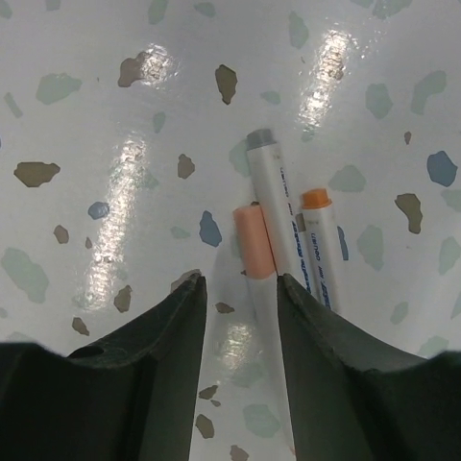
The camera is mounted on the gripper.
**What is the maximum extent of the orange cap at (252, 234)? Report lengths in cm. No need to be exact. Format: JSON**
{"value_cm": 3}

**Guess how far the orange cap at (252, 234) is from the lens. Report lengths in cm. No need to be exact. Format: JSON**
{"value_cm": 16}

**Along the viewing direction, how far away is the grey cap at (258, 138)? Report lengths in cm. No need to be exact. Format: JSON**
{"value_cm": 16}

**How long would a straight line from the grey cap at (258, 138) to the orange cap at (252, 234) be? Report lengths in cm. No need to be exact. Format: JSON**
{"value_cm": 4}

